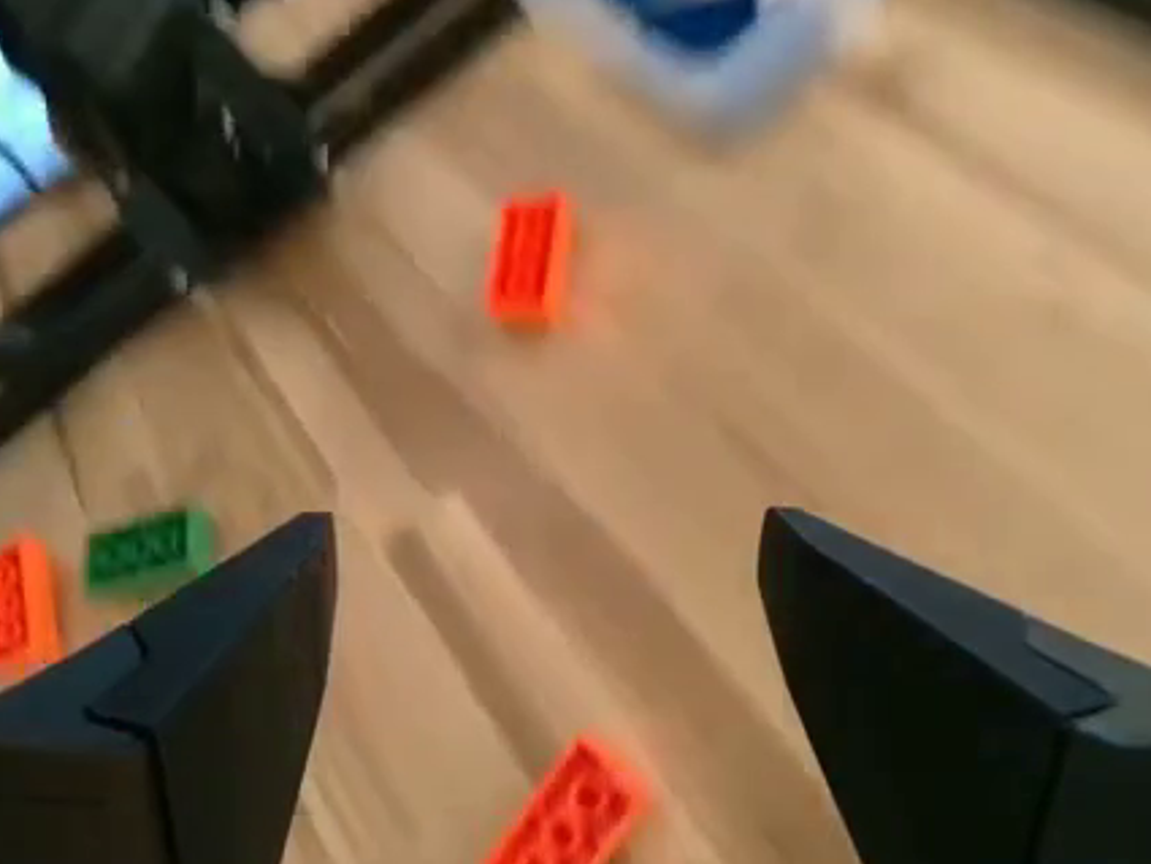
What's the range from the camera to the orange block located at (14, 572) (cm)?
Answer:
Approx. 46 cm.
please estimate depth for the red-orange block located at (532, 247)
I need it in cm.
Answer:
Approx. 44 cm.
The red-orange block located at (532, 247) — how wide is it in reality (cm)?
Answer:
Approx. 4 cm.
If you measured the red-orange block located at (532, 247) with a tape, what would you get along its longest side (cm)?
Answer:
Approx. 7 cm.
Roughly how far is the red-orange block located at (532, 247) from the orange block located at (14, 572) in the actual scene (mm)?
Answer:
Approx. 320 mm.
